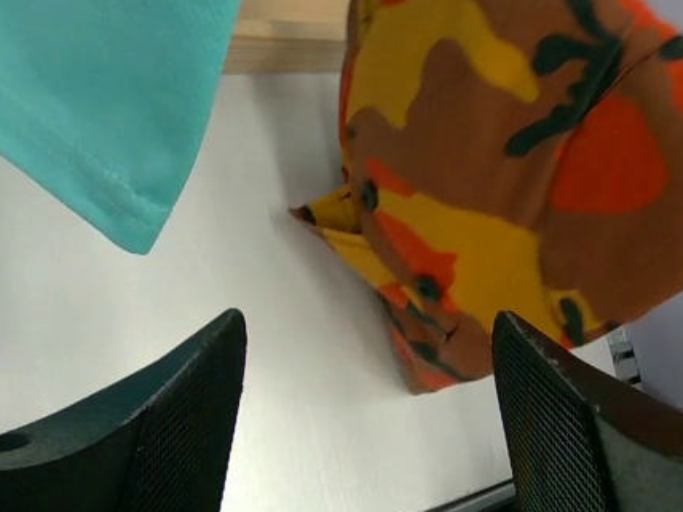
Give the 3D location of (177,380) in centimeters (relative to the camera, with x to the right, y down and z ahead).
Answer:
(-2.7, 2.0, 10.3)

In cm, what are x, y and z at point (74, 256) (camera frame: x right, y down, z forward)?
(-16.3, 0.0, 38.6)

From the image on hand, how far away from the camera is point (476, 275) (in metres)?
0.35

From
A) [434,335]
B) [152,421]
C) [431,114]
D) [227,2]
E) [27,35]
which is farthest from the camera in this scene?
[434,335]

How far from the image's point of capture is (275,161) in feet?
1.58

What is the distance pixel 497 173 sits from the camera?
12.45 inches

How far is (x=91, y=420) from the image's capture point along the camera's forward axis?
87 mm

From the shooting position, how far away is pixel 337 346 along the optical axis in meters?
0.47

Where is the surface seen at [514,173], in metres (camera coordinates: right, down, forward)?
(0.088, -0.043, 0.310)

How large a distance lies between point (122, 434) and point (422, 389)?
42.1 cm

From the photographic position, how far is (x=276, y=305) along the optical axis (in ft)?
1.48

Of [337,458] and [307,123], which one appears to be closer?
[337,458]

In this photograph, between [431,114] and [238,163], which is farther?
[238,163]

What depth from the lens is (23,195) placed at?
38.0cm

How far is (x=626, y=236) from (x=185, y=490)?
245 mm

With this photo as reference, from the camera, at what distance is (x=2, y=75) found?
0.544 feet

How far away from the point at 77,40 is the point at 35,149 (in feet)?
0.11

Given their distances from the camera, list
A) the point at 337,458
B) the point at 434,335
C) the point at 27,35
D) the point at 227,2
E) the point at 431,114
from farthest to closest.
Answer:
the point at 337,458
the point at 434,335
the point at 431,114
the point at 27,35
the point at 227,2

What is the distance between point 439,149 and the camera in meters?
0.34

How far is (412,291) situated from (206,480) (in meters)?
0.28

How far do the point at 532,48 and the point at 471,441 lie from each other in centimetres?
34.3

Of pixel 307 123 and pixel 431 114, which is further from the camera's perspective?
pixel 307 123

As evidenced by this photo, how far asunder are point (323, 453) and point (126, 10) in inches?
14.11
